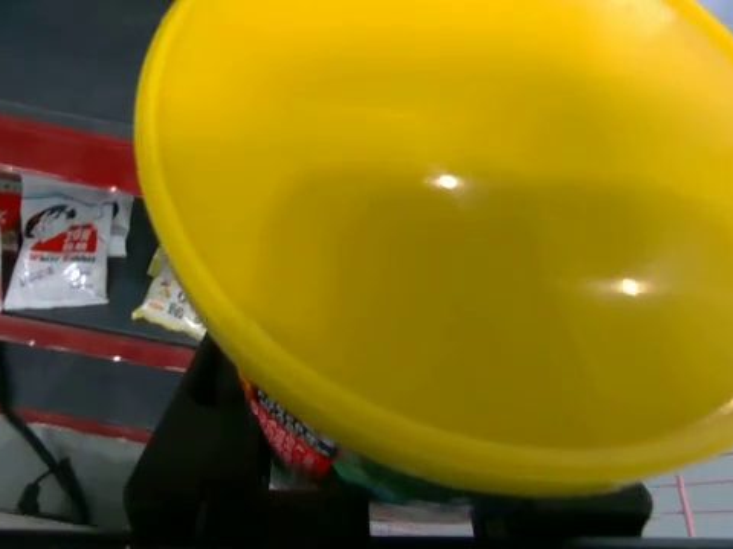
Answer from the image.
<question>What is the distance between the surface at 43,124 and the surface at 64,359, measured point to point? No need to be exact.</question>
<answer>84 cm.</answer>
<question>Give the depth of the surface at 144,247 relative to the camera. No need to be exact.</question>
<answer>73 cm.</answer>
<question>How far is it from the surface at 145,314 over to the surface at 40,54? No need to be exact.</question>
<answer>40 cm.</answer>
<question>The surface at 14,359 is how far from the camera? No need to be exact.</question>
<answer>98 cm.</answer>
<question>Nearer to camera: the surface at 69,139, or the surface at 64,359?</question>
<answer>The surface at 69,139.</answer>
